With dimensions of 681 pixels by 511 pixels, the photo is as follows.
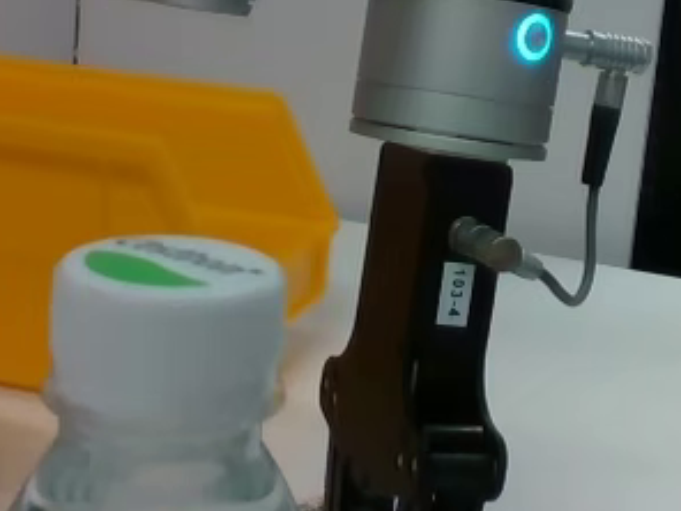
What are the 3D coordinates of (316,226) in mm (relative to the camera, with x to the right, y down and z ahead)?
(-12, -14, 674)

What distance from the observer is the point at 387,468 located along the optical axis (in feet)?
1.24

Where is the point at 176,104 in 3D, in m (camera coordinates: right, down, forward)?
(-0.080, -0.073, 0.679)

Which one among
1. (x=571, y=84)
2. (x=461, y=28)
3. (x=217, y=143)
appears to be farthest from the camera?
(x=571, y=84)

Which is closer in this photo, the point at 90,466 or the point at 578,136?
the point at 90,466

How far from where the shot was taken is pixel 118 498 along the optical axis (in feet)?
0.64

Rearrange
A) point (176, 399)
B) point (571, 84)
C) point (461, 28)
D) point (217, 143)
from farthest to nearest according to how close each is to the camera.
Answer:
point (571, 84)
point (217, 143)
point (461, 28)
point (176, 399)

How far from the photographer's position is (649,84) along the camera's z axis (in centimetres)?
88.2

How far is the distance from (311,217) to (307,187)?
0.58 inches

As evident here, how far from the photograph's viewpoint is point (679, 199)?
6.227 feet

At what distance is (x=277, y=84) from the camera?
94.9 cm

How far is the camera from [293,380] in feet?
2.10

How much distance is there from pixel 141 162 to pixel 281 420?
5.01 inches

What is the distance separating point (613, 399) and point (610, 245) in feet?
0.92

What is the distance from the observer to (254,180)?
67.9 cm

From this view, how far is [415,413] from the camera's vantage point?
372 mm

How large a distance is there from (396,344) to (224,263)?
0.591 ft

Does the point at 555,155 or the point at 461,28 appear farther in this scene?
the point at 555,155

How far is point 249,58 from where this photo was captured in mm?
950

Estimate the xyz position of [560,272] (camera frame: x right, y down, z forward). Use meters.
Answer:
(0.133, 0.011, 0.845)

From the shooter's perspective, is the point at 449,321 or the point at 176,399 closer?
the point at 176,399

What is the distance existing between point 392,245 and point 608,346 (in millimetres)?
362

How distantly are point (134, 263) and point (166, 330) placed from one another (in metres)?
0.02
